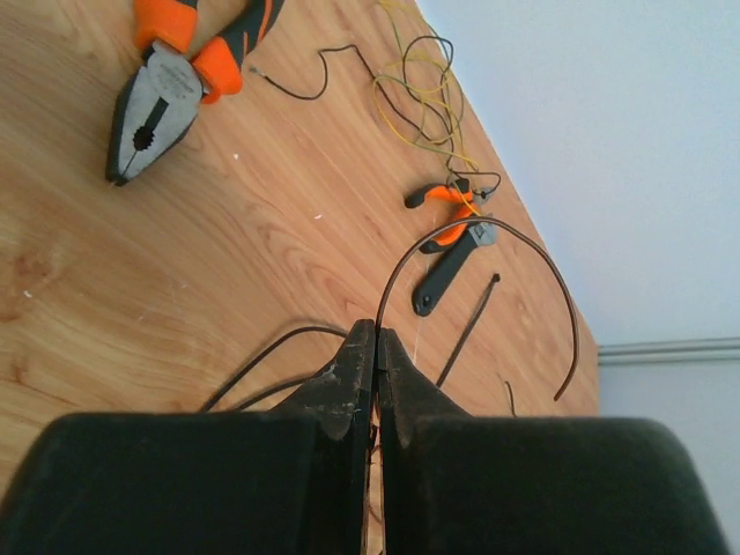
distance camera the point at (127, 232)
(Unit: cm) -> About 18.9 cm.
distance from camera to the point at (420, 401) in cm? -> About 8.6 cm.
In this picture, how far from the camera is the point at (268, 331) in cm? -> About 24.1 cm.
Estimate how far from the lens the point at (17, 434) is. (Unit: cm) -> About 15.0 cm.
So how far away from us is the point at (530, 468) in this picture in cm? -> About 3.1 cm.
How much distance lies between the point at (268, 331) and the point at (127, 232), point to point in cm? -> About 8.4 cm.
